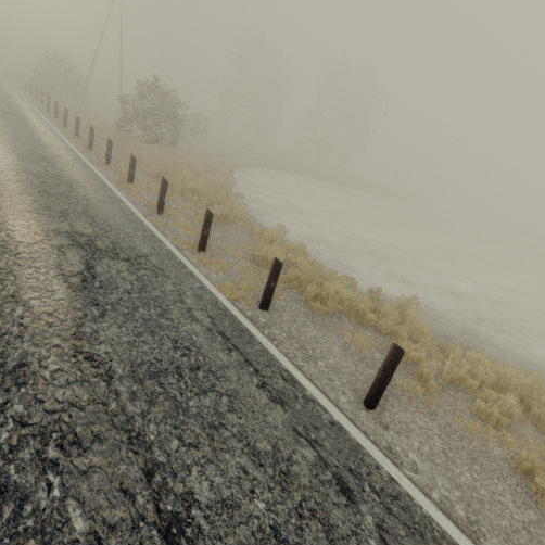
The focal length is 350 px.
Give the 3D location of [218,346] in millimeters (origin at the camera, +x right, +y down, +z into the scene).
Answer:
(-733, 1015, 4754)

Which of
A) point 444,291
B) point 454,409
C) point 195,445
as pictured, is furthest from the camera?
point 444,291

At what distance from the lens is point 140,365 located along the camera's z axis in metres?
3.95

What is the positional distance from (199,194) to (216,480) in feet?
37.7

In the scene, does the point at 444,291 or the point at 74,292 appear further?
the point at 444,291

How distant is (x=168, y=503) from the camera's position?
8.79ft

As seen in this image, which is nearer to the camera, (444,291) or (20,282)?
(20,282)

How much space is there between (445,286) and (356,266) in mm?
3991

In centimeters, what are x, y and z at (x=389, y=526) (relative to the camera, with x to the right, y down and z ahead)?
(105, 228, 309)

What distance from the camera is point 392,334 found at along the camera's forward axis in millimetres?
7168

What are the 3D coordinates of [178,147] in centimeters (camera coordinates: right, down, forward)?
(-596, -798, 2222)

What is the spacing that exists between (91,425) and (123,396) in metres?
0.41

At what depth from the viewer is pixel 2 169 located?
864cm

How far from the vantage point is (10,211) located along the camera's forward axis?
21.7ft

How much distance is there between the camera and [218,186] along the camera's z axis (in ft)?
47.2

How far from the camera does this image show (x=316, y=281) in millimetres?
7764

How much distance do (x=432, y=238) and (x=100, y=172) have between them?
20846 millimetres

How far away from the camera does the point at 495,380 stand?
21.1 ft

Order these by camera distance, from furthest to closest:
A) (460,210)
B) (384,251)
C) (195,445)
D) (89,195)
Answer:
(460,210) > (384,251) > (89,195) > (195,445)

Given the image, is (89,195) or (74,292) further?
(89,195)
